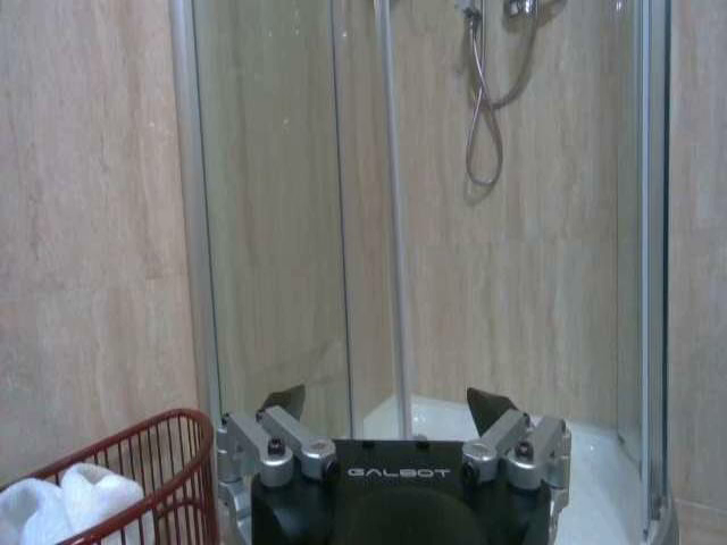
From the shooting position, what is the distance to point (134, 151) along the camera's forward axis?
69.7cm

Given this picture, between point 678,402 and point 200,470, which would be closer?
point 200,470

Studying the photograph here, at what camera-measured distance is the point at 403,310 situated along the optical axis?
628 mm

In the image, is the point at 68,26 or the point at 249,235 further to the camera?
the point at 249,235

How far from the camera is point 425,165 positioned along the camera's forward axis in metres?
1.385

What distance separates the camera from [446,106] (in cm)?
133.2

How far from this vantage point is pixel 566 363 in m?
1.170

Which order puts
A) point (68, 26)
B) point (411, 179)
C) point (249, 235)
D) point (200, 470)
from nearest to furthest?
1. point (200, 470)
2. point (68, 26)
3. point (249, 235)
4. point (411, 179)

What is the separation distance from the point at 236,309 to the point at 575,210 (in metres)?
1.005

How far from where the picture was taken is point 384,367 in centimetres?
139.8

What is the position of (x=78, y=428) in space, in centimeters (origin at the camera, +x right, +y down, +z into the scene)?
(-48.4, 19.2, 60.8)

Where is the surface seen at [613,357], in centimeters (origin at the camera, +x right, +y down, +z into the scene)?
(72.9, 18.5, 110.3)

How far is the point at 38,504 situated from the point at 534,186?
1.277m

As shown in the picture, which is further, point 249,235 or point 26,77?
point 249,235

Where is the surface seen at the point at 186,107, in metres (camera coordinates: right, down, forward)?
(-0.384, -0.263, 0.769)

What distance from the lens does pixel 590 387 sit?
1139mm

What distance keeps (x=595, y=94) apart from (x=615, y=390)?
0.665m

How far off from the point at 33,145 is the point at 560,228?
1272 mm

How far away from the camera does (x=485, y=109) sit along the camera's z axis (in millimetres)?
1264

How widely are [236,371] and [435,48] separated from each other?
1.079 m

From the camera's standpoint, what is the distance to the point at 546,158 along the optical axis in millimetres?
1174

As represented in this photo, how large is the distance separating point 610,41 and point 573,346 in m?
0.688

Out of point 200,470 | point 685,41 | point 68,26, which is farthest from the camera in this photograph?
point 685,41
